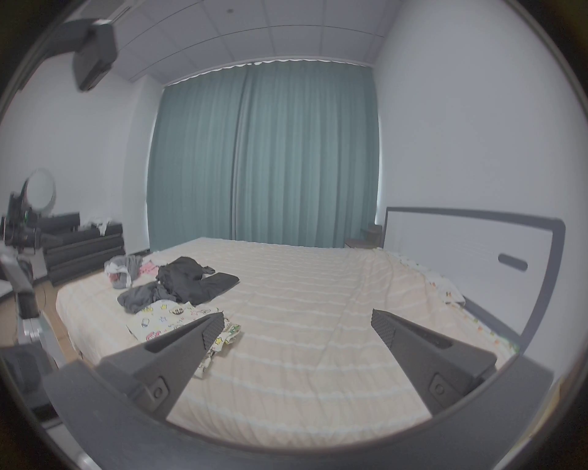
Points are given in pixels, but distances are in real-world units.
**Distance between point (206, 212) and point (231, 213) please**
About 1.2 ft

**How far would I have to move to get from point (216, 283) to point (429, 226) in a straight line?**
About 4.3 ft

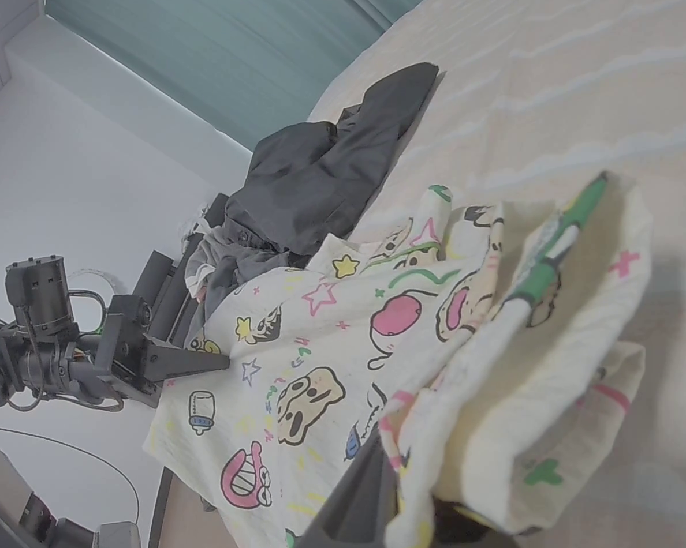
**Distance between point (208, 374) and point (566, 96) please**
About 1.1 ft

**How far would I have to move to get from point (199, 179) to point (280, 56) in a straight line?**
About 3.8 ft

